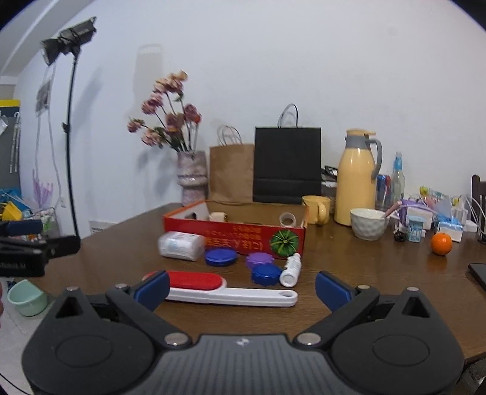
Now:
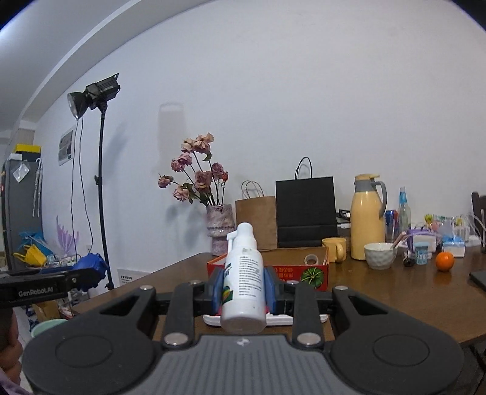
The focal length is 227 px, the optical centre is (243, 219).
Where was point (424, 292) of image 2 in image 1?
[419, 278]
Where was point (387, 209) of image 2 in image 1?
[380, 172]
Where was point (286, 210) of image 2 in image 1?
[265, 160]
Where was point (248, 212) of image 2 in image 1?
[223, 160]
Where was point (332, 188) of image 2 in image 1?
[319, 141]
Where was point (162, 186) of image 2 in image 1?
[132, 130]
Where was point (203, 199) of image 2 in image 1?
[175, 144]
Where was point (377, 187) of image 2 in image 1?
[372, 145]
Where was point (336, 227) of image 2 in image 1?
[320, 185]
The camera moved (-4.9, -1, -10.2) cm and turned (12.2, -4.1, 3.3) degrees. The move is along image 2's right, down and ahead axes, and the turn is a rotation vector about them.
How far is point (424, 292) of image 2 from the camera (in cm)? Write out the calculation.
In image 1: (419, 278)
Lens distortion: too large to triangulate
Depth by eye: about 37.9 cm
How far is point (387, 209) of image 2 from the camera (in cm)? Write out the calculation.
In image 1: (380, 172)
Lens distortion: too large to triangulate
Depth by eye: about 89.4 cm
